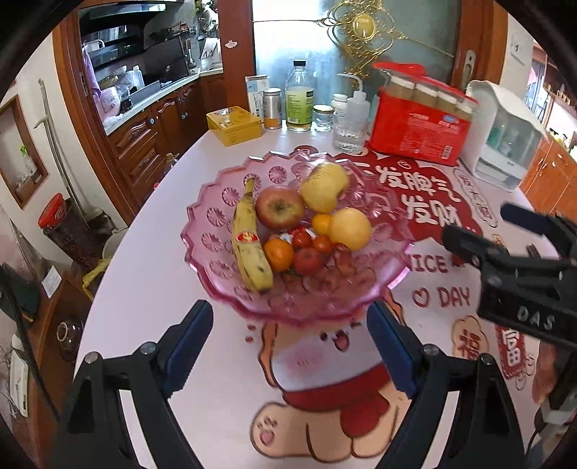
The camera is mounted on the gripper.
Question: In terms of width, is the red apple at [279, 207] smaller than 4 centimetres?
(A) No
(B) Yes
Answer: (A) No

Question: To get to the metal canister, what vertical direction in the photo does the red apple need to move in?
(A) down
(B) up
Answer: (B) up

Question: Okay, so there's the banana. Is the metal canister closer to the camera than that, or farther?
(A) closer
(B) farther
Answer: (B) farther

